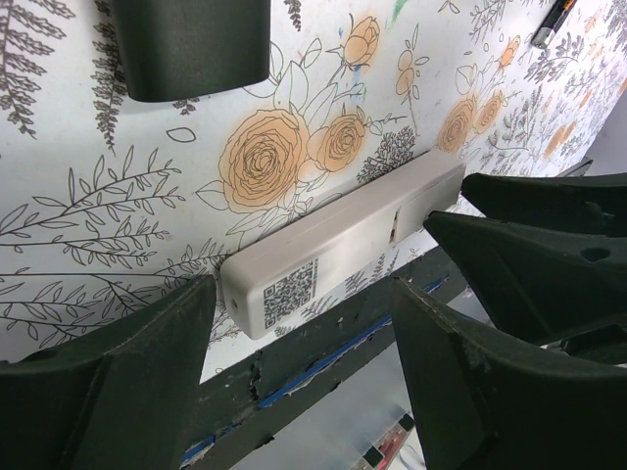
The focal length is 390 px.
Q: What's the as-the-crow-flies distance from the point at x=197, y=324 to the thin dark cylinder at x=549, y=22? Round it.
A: 27 centimetres
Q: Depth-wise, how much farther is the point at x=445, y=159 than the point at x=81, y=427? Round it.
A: 15 centimetres
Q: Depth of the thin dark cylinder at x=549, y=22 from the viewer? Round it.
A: 24 centimetres
